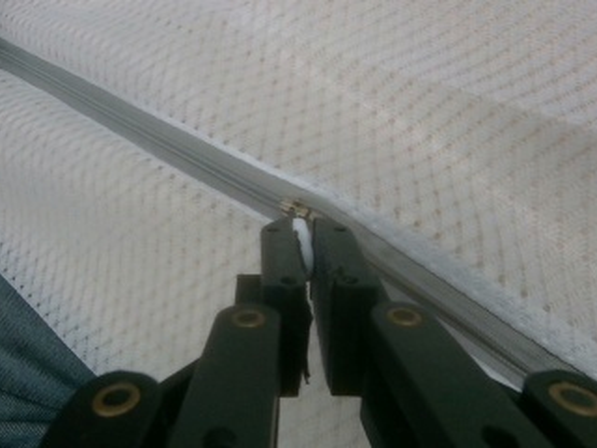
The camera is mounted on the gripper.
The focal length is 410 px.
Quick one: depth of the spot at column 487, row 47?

156 millimetres

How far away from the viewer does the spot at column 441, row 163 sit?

151 millimetres

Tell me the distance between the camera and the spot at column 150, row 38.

194 millimetres

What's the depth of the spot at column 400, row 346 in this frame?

64 millimetres

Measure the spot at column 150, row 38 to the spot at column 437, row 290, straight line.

174 millimetres

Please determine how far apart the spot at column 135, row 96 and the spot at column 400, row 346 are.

177 millimetres

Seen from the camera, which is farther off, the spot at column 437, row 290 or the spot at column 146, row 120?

the spot at column 146, row 120

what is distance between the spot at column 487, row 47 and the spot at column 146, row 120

146 millimetres

